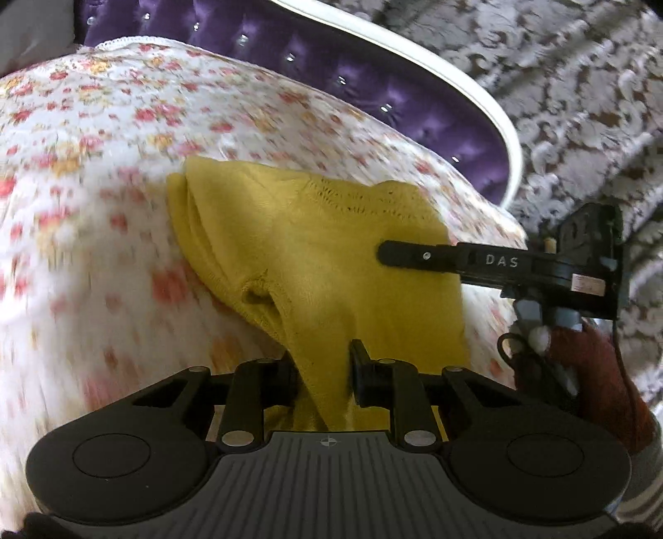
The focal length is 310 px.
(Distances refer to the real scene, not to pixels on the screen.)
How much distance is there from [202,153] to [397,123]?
417mm

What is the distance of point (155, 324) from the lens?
0.151 meters

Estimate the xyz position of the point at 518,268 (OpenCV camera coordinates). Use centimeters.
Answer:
(11.5, -0.5, 16.1)

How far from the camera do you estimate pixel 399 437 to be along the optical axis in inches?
2.47

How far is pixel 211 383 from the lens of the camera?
0.088 metres

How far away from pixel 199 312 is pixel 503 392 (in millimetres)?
159

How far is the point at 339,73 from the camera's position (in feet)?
1.532

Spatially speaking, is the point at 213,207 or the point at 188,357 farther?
the point at 213,207

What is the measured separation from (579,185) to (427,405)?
2.822 feet

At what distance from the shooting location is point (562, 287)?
14.7 cm

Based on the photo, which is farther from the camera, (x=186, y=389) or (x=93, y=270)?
(x=93, y=270)

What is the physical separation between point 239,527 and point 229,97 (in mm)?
422

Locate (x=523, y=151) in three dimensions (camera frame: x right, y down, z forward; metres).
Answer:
(0.488, -0.313, 0.611)

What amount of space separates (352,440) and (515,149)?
0.762 metres

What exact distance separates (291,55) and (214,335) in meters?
0.510

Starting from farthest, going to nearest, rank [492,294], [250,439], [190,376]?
[492,294]
[190,376]
[250,439]

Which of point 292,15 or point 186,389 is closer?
point 186,389

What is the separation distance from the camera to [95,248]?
0.493 ft

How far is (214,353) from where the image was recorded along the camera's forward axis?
161mm

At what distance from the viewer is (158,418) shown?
0.210ft

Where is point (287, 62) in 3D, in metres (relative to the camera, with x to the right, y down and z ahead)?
(-0.073, -0.383, 0.455)

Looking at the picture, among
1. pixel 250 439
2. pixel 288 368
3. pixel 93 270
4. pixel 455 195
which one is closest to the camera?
pixel 250 439

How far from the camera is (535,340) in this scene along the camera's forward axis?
0.170m
